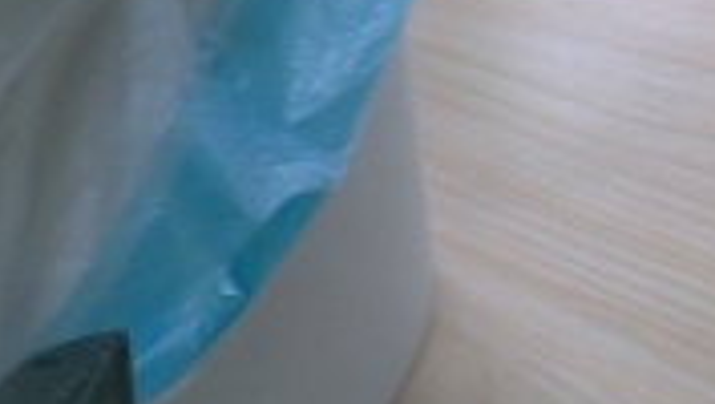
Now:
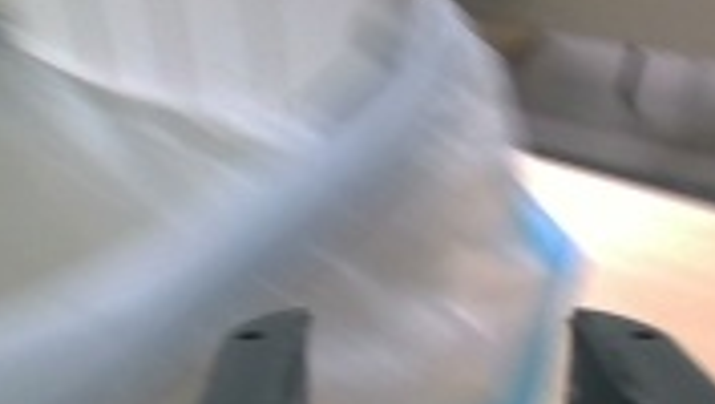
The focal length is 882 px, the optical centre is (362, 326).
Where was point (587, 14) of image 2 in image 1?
out of view
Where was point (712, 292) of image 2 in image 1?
out of view
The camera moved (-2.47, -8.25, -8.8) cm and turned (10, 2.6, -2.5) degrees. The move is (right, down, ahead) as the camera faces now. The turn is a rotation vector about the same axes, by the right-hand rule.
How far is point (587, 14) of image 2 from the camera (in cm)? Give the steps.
In image 1: out of view, so can't triangulate
Estimated depth ~ 179.4 cm
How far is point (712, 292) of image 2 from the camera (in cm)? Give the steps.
In image 1: out of view, so can't triangulate
Estimated depth ~ 48.9 cm
